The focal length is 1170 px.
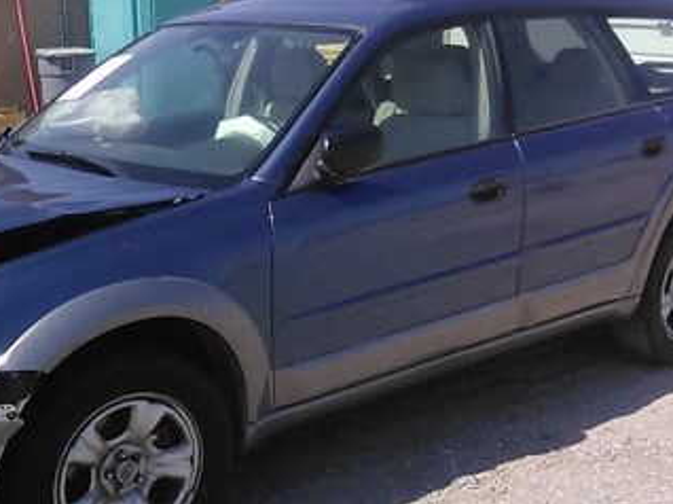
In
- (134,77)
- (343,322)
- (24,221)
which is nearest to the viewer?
(24,221)

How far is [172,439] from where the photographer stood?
357 centimetres

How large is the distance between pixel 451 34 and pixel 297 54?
0.64 m

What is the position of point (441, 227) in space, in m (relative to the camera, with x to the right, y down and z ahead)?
(0.37, -0.09, 4.23)

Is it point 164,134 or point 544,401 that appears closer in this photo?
point 164,134

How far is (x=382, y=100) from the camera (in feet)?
13.9

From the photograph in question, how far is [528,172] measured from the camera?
4569 mm

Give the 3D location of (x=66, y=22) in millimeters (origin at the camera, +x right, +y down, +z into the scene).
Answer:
(-2944, -2507, 12685)

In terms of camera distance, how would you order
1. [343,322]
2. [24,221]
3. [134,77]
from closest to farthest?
[24,221]
[343,322]
[134,77]

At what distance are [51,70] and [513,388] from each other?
675 centimetres

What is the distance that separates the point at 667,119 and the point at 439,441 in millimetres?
1817

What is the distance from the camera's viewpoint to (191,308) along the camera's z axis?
3.47 m

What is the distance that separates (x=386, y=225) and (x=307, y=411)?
0.69 m

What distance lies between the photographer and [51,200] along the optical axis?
3575 mm

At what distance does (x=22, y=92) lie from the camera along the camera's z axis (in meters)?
12.8

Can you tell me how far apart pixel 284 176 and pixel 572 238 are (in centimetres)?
148

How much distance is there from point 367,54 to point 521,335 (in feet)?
4.27

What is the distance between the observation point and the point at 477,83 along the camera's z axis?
459 centimetres

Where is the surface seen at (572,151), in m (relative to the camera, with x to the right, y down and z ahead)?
(0.93, -0.40, 4.78)

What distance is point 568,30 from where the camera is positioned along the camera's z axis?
505 centimetres

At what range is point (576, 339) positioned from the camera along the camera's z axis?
589 centimetres

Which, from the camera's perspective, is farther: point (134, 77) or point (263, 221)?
point (134, 77)

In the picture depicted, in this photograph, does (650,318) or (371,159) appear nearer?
(371,159)
